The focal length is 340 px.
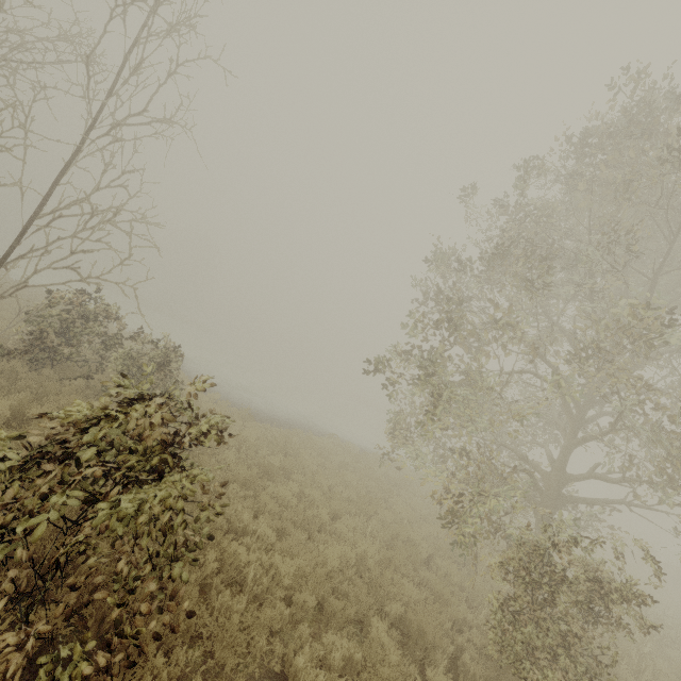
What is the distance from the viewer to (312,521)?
8547 mm

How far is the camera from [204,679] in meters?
3.88

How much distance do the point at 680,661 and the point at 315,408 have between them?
2513 cm

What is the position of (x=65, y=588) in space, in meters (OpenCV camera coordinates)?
(-3.16, 2.85, 3.91)

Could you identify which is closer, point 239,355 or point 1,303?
point 1,303

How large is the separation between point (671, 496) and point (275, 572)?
853cm

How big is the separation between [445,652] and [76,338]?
11.3 m

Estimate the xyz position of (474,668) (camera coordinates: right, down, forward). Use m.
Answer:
(2.19, 5.39, 5.59)

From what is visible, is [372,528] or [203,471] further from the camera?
[372,528]

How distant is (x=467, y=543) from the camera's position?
7.91 m

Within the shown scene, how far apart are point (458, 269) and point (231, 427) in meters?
9.66

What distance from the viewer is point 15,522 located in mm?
3908

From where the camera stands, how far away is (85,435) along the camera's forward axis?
3.34m

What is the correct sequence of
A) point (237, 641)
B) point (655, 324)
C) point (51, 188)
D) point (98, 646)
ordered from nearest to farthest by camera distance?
point (98, 646), point (237, 641), point (655, 324), point (51, 188)

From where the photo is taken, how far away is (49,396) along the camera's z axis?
796 centimetres

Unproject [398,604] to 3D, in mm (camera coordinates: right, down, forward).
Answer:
(1039, 4735, 6098)

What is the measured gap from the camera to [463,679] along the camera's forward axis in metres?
5.74

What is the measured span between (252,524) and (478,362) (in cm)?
614

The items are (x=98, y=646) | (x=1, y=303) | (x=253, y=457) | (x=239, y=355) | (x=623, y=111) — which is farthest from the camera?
(x=239, y=355)

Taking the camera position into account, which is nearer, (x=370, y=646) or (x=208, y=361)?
(x=370, y=646)

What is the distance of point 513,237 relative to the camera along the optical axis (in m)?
8.88

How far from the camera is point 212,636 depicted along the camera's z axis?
13.7 feet
